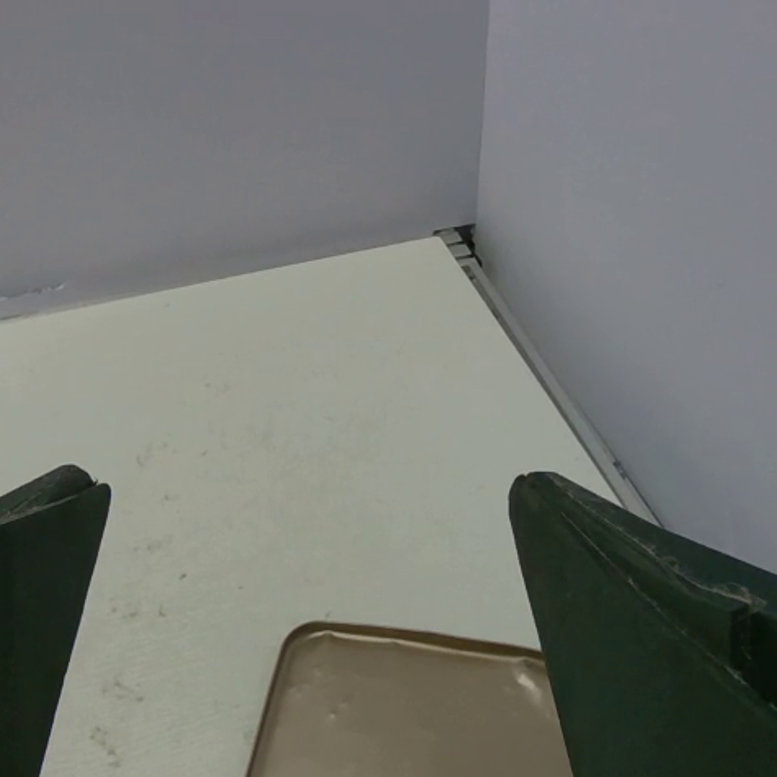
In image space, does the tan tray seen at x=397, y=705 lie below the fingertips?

Yes.

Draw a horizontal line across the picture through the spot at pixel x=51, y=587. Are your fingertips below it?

No.

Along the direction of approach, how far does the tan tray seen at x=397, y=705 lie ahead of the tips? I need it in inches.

The tan tray seen at x=397, y=705: 1.6 inches.

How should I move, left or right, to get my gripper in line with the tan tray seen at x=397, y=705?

Pretty sure it's right.

